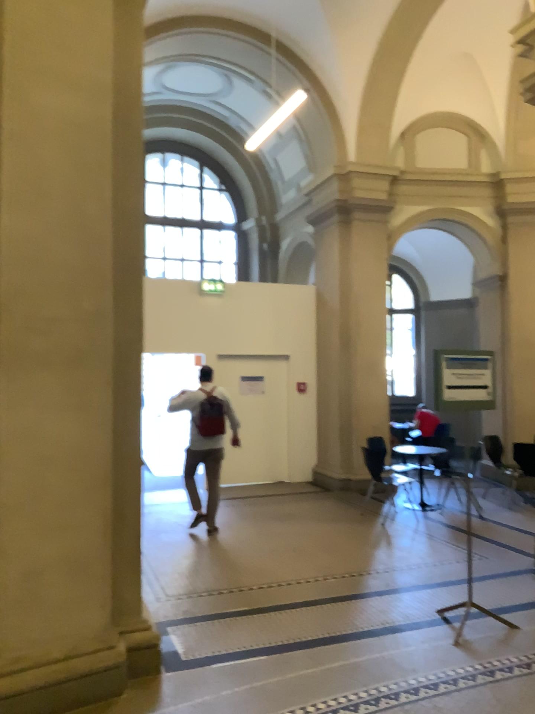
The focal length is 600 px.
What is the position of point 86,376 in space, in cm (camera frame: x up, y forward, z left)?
(-15, 319, 96)

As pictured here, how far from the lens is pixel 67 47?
3168 millimetres

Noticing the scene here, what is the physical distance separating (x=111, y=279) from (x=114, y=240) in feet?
0.73

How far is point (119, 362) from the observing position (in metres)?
3.42

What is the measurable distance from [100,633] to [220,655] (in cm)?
75

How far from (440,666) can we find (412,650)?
222 millimetres

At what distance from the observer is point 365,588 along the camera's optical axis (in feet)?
14.6

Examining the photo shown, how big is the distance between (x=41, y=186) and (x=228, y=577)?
10.6 feet

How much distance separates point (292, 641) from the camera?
11.9ft

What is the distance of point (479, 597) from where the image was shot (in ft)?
14.0

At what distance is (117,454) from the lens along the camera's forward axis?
3348 mm

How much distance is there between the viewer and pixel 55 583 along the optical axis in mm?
3031

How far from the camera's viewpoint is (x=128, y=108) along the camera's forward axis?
3.47m

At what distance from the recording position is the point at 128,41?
3.50 meters

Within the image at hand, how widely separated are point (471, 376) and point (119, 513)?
8.07ft

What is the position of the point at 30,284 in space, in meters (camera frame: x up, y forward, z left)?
(0.33, 3.02, 1.19)

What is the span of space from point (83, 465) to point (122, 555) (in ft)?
1.93

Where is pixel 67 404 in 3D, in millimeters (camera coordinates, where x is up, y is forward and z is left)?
(-287, 3115, 1039)
